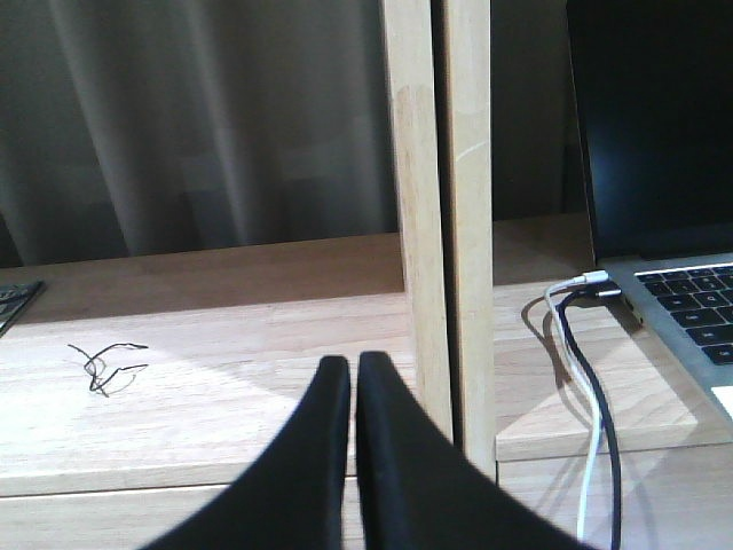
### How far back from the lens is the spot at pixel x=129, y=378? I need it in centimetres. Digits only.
41.3

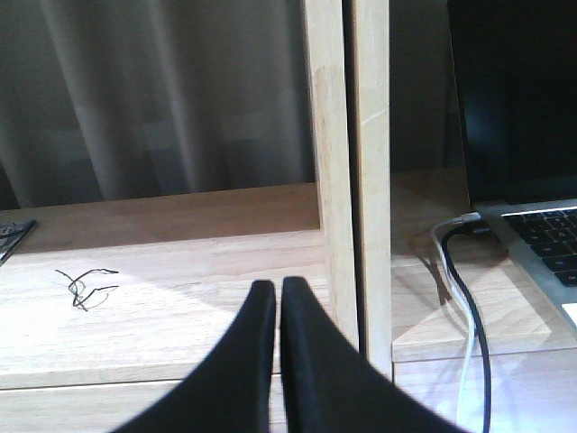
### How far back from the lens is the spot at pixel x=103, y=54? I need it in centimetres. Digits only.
60.1

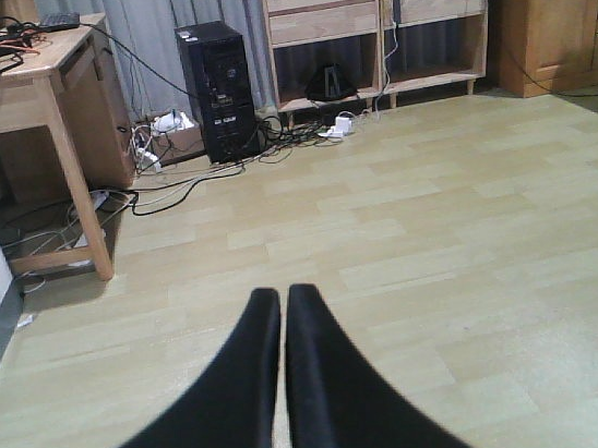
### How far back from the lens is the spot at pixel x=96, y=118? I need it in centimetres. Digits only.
231.0

